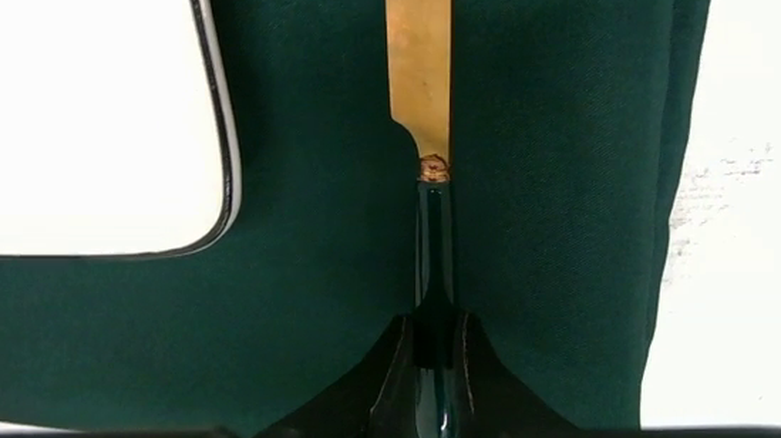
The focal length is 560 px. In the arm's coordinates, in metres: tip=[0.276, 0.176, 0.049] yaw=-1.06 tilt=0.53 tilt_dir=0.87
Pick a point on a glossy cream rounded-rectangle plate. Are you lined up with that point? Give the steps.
Glossy cream rounded-rectangle plate: pixel (121, 167)
Where the gripper would land: (438, 325)
Error right in the picture ≈ -0.085 m
Error up in the picture ≈ 0.041 m
Picture right, in the arm's axes = (cos(yaw), sin(yaw)) = (cos(-1.06), sin(-1.06)) = (0.489, -0.872)
Picture up, in the arm's axes = (-sin(yaw), cos(yaw)) = (0.872, 0.489)
Move = error right · picture right + error up · picture up = -0.085 · (0.489, -0.872) + 0.041 · (0.872, 0.489) = (-0.006, 0.094) m
Target = tip + move = (0.276, 0.176) + (-0.006, 0.094) = (0.270, 0.270) m
Length of the move = √((-0.006)² + 0.094²) = 0.094 m
Lined up (within 0.02 m)? 0.094 ≥ 0.02, so no
